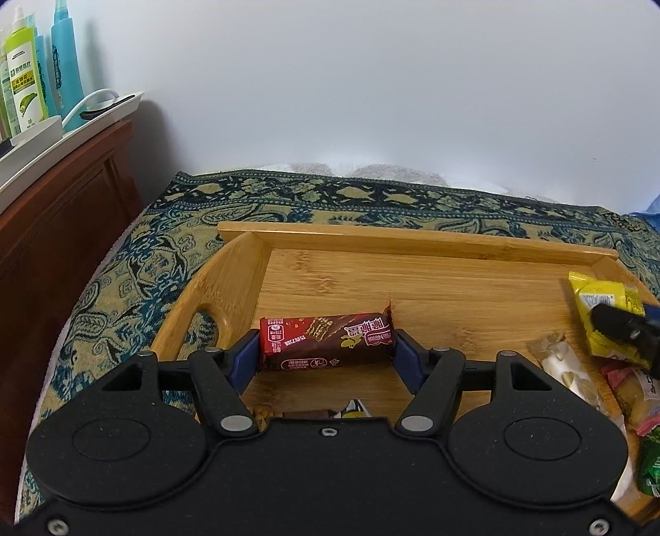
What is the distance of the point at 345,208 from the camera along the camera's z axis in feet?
0.95

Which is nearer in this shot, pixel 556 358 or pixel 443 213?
pixel 556 358

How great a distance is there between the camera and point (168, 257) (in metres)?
0.24

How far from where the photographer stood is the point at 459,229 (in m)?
0.27

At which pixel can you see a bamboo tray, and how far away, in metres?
(412, 243), 0.220 metres

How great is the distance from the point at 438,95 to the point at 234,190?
272 millimetres

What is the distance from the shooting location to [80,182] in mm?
228

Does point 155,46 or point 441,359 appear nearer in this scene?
point 441,359

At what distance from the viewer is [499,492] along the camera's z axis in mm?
35

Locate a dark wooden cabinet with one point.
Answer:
(62, 206)

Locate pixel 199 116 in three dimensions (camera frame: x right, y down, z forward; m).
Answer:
(-0.175, -0.195, 0.358)

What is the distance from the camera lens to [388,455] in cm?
5.1

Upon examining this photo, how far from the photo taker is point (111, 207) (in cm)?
29.0

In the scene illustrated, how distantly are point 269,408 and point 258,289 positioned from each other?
0.08 metres

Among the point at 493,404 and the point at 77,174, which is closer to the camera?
the point at 493,404

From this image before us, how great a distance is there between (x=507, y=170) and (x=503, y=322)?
0.30 metres

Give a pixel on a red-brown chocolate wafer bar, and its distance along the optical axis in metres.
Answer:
(326, 342), 0.132 metres

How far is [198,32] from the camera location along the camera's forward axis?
27.7cm

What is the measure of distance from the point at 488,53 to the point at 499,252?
260mm

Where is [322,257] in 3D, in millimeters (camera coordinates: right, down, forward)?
(-5, -2, 222)
